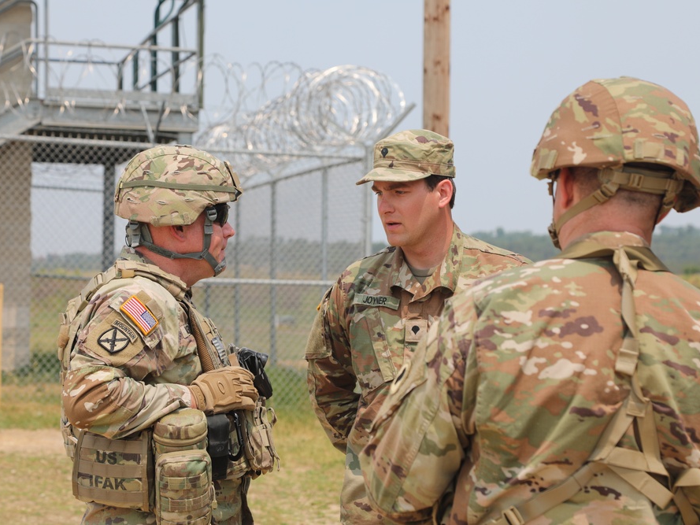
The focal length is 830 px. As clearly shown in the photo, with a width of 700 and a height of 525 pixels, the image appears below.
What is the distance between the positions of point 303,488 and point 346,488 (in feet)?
11.6

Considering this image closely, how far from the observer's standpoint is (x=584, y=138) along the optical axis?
173 centimetres

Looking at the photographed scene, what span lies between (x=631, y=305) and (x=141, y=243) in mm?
1884

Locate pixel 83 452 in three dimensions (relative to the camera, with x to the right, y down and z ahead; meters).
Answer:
(-0.88, 0.62, 2.71)

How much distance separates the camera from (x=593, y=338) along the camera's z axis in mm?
1612

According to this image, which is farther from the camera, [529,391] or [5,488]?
[5,488]

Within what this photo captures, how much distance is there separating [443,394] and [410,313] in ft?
4.87

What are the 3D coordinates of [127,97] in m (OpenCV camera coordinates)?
(-2.66, -1.98, 9.85)

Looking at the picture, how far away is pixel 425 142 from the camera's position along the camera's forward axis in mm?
3238

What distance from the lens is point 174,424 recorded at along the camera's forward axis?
2.63m

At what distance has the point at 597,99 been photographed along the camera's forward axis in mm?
1781

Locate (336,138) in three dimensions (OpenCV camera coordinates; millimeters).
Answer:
(-127, -1168, 7796)

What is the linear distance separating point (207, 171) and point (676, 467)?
6.49 feet

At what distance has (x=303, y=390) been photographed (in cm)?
883

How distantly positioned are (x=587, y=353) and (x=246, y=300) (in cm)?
1063

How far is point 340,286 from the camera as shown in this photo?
11.1 ft

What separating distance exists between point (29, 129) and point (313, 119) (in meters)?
4.52

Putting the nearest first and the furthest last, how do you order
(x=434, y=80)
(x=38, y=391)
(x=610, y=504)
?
(x=610, y=504) → (x=434, y=80) → (x=38, y=391)

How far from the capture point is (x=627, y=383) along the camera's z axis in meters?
1.60

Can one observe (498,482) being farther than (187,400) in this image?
No

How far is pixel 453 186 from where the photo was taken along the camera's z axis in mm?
3328

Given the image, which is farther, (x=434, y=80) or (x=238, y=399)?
(x=434, y=80)

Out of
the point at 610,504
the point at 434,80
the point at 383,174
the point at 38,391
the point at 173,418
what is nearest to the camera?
the point at 610,504
